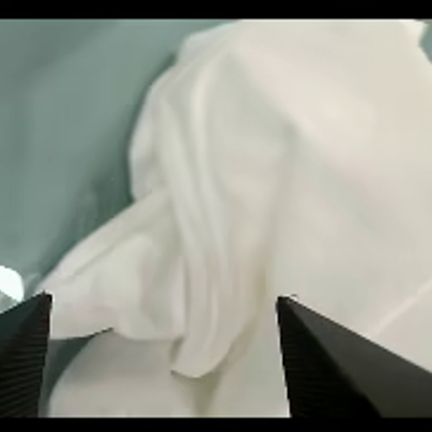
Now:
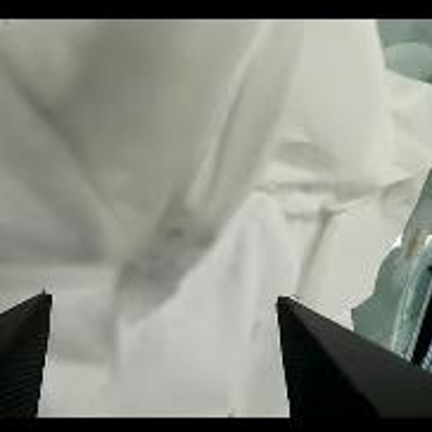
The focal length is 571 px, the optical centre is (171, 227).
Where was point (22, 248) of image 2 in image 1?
out of view
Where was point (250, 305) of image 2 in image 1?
[160, 212]
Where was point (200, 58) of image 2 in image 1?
out of view
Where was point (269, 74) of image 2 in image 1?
out of view
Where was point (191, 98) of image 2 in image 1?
out of view
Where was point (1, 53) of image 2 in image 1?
out of view
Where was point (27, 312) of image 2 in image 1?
on the gripper
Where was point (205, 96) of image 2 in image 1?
out of view
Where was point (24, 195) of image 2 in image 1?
out of view
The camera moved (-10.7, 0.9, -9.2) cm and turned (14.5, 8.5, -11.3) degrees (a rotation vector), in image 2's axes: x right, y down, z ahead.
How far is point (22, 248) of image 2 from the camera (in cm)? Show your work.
Same point in image 1: out of view, so can't triangulate
Depth by eye ≈ 21.2 cm
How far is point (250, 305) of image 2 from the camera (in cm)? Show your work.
Same point in image 1: (160, 212)
Lens distortion: small
Without the rotation = (160, 212) rotated by (-14.5, -8.5, 11.3) degrees = (62, 348)
Disparity in x = 62 - 250 = -188 px
Pixels from centre = 62 - 171 = -109 px
Depth = (focal length × move right - pixels from centre × move ahead) / disparity = (571 × (-10.7) - (-109) × (-9.2)) / (-188) = (-6109.7 - 1002.8) / (-188) = -7112.5 / (-188) = 37.8 cm
